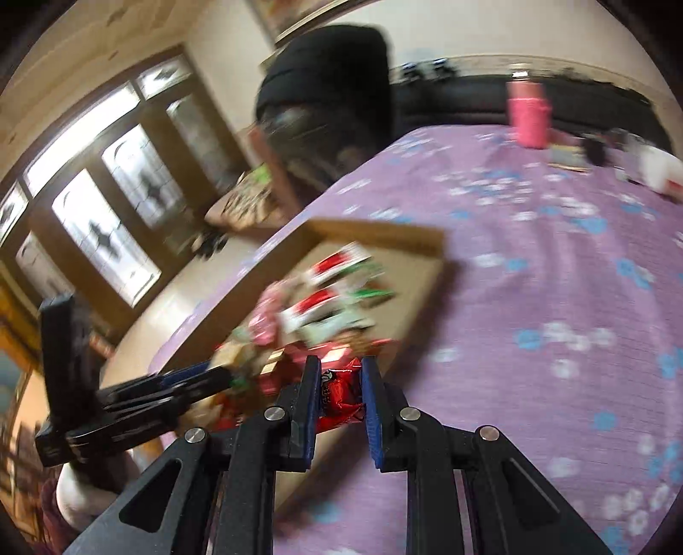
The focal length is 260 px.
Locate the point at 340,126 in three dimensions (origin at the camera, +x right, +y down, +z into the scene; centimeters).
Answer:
(1.1, -64.1, 84.8)

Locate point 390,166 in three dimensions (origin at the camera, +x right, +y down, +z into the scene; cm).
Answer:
(10.7, -25.8, 47.4)

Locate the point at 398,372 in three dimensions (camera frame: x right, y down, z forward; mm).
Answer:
(49, 62, 201)

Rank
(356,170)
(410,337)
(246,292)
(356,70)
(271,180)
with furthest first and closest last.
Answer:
(271,180) > (356,70) > (356,170) > (246,292) > (410,337)

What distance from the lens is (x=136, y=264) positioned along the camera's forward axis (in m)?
2.322

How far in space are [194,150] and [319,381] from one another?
3.366 m

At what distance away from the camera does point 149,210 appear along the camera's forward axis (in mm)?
2277

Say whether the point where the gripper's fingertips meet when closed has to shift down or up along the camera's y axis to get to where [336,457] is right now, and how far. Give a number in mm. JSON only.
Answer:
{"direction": "down", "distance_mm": 85}

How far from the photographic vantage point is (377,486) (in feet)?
0.473

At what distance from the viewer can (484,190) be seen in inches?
12.49

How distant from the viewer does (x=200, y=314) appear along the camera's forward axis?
0.359 metres

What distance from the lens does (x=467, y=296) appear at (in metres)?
0.223

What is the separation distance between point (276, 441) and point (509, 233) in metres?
0.302

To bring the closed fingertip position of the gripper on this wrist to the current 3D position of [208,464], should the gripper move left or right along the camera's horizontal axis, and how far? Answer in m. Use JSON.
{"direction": "left", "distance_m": 0.039}

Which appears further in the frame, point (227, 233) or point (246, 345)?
point (227, 233)

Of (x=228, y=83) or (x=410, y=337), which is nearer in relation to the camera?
(x=410, y=337)

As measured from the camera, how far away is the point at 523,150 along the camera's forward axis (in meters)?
0.366

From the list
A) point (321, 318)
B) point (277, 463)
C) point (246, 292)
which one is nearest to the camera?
point (277, 463)

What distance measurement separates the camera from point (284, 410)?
0.264 ft

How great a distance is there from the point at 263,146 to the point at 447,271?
1.294 m

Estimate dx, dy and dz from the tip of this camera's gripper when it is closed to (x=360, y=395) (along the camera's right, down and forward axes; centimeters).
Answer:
(1.0, 0.9, -1.6)

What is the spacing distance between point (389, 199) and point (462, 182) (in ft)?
0.405

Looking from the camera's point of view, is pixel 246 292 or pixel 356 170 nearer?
pixel 246 292

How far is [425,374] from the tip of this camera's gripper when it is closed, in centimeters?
9.5

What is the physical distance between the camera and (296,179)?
1.337 metres

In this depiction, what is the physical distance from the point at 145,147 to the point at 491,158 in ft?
10.588

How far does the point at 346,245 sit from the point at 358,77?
2.813 ft
